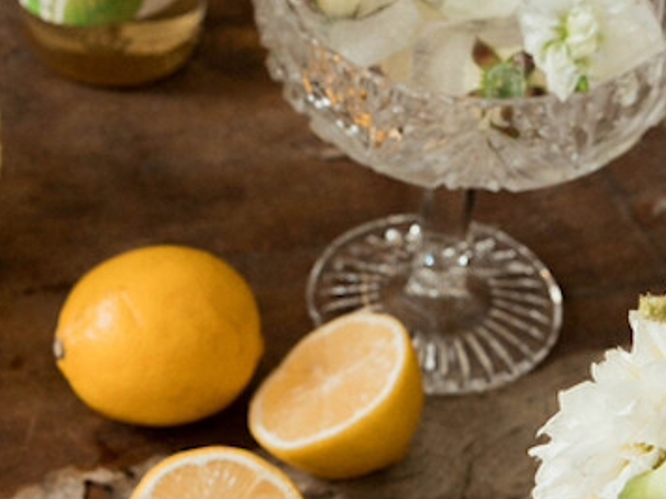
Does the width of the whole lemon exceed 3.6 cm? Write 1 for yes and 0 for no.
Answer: 1
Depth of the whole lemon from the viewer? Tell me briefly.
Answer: The range from the camera to the whole lemon is 99.8 cm.
